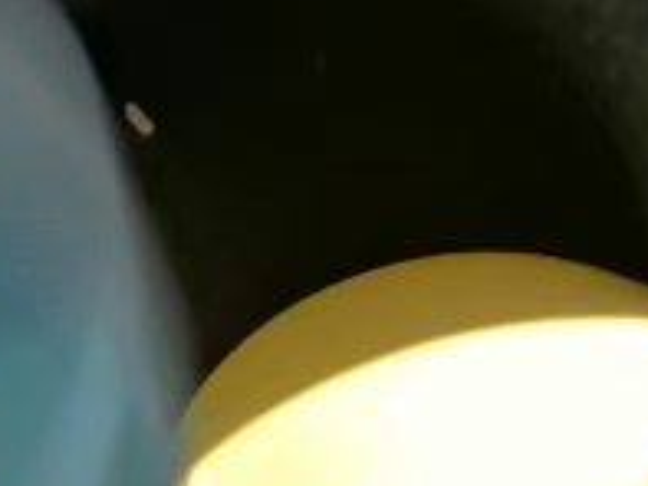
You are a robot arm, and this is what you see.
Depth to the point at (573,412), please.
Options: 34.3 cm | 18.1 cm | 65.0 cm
18.1 cm
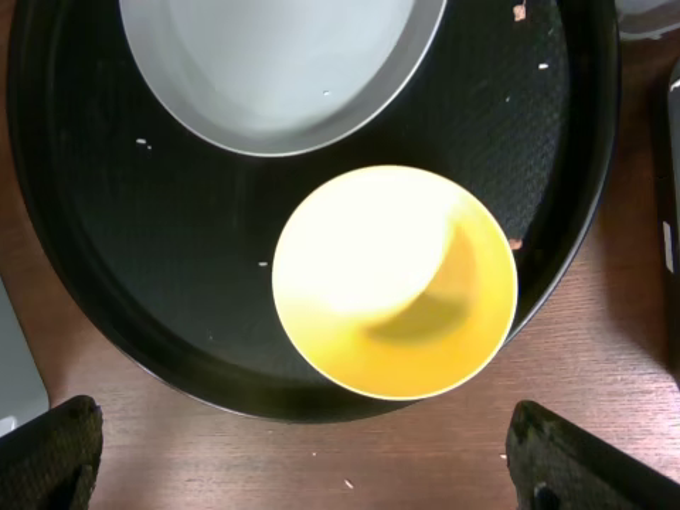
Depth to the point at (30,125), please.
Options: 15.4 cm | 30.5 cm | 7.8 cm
30.5 cm
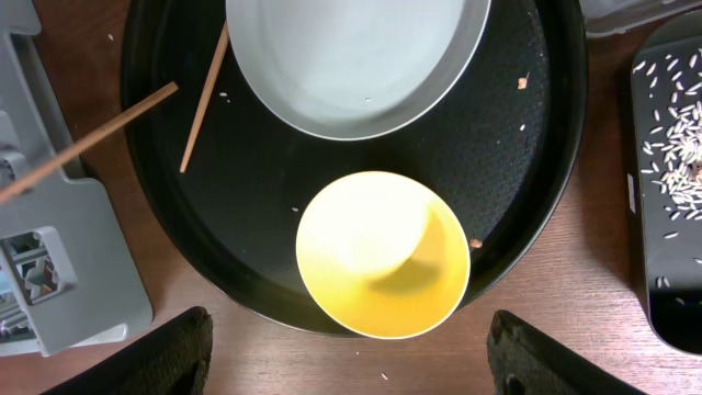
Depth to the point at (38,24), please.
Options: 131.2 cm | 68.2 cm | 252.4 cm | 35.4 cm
35.4 cm
